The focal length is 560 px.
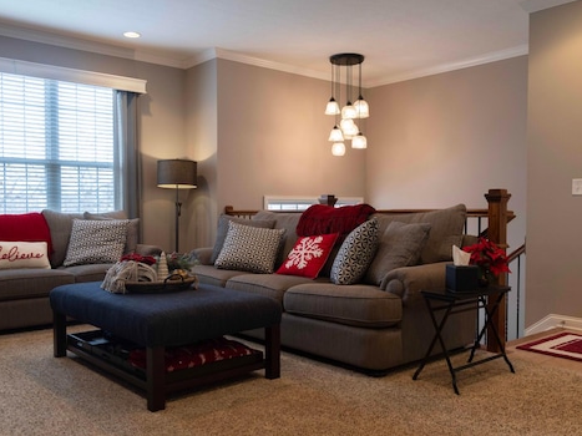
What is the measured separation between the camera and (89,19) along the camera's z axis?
480 centimetres

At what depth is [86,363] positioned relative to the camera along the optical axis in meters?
3.30

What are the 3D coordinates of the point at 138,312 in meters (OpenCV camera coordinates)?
(-0.71, 0.44, 2.62)

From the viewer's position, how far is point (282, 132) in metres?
6.25

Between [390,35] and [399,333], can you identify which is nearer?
[399,333]

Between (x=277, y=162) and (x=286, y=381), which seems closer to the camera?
(x=286, y=381)

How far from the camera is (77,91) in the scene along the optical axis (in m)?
5.46

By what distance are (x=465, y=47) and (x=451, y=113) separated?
786 mm

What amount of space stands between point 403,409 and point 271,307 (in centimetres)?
83

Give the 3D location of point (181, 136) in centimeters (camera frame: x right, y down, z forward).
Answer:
(-120, -89, 615)

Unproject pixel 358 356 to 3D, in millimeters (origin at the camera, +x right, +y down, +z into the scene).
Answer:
(366, 756, 3037)

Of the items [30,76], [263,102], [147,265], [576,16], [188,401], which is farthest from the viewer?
[263,102]

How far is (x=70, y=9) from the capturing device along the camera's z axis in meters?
4.55

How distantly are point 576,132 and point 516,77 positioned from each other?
166 cm

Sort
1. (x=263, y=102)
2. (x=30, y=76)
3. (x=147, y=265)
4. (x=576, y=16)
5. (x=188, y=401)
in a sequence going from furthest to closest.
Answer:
(x=263, y=102) → (x=30, y=76) → (x=576, y=16) → (x=147, y=265) → (x=188, y=401)

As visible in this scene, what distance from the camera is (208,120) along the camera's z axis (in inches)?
230

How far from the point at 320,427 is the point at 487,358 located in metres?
1.27

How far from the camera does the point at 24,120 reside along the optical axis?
514 centimetres

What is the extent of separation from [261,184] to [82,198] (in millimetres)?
1819

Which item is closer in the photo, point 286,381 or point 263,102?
point 286,381

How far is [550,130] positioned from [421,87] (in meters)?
2.39

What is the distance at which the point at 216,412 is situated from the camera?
250cm

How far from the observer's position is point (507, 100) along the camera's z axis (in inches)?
223
